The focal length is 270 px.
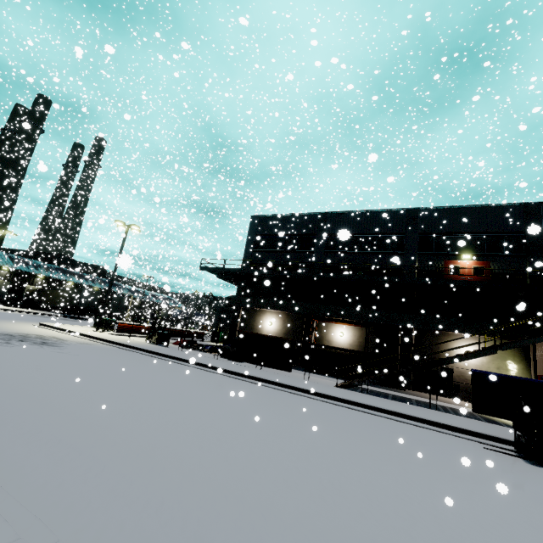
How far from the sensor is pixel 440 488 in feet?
18.2

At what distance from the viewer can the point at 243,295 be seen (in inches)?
1128

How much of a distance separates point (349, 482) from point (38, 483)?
5024 millimetres

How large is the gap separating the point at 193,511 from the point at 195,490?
469mm

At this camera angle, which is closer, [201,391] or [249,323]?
[201,391]

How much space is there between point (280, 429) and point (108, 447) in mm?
4224

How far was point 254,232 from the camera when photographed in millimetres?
30266

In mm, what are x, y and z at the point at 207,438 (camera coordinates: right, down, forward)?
(-1441, 3752, 6109)

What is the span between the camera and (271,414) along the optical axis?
8766 millimetres

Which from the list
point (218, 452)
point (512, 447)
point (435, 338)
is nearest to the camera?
point (218, 452)

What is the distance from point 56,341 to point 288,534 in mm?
18391

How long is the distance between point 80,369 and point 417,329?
21869 millimetres

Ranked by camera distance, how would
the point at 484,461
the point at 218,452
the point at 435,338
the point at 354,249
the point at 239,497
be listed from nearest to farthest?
the point at 239,497
the point at 218,452
the point at 484,461
the point at 435,338
the point at 354,249

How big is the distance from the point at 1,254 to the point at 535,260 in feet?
213

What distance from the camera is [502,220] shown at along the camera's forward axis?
69.2 feet

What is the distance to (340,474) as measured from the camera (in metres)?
5.43

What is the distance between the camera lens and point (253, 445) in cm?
615

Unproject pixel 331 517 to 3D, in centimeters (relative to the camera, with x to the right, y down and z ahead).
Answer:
(89, 365, 402)

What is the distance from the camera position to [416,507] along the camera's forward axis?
4680 mm

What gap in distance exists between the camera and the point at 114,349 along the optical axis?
17.1 meters

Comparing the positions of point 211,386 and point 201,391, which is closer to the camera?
point 201,391

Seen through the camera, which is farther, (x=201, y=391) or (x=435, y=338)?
(x=435, y=338)

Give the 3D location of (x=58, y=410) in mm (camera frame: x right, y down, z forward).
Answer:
(-4929, 3217, 6297)
